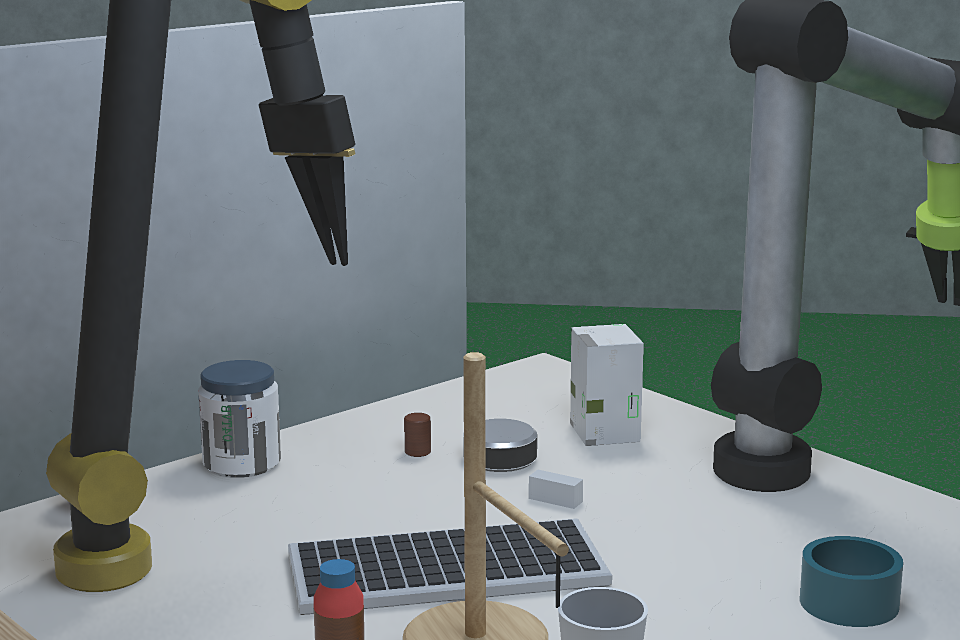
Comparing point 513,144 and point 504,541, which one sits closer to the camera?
point 504,541

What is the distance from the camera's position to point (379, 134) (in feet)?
7.072

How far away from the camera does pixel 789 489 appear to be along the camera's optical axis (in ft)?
5.761

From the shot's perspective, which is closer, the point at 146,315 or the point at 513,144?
the point at 146,315

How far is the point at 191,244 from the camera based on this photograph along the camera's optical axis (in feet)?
6.560

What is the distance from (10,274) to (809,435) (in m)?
2.430

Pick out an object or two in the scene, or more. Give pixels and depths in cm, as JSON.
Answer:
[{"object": "cylinder", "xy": [417, 434], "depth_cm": 183.9}, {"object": "box", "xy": [606, 384], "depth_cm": 186.0}]

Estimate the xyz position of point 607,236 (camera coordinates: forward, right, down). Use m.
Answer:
(4.789, 0.383, -0.251)

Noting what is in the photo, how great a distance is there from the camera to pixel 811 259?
15.553 feet

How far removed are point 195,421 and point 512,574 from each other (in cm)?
67.9

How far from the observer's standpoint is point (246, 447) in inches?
70.01

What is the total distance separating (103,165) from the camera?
1.458 m

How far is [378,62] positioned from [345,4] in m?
2.617

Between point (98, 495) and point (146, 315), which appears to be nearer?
point (98, 495)

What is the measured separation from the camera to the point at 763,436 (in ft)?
5.750

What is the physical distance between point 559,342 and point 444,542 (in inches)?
116.09

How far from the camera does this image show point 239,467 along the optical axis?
1.784 meters

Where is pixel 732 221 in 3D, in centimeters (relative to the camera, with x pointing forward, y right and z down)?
(473.2, 74.9, -29.2)
